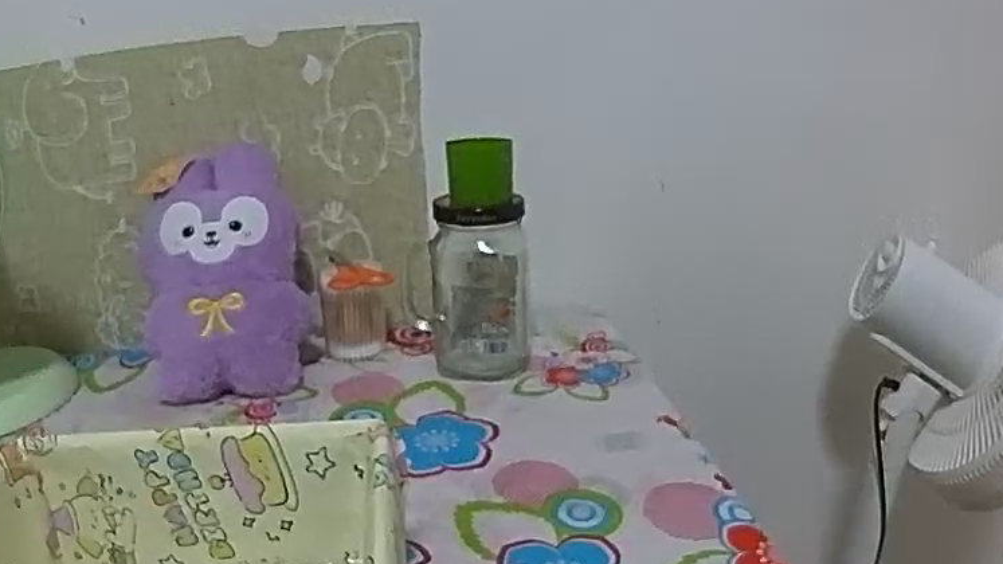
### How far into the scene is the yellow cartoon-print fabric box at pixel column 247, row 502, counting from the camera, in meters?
0.396 meters

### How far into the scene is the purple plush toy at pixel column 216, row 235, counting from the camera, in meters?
0.649 meters

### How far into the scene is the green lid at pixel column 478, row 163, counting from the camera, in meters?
0.602 meters

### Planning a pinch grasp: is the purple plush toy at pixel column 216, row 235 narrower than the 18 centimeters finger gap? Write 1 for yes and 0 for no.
1

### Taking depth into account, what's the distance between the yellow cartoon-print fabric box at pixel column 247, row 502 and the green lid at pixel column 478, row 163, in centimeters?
32.8 centimeters

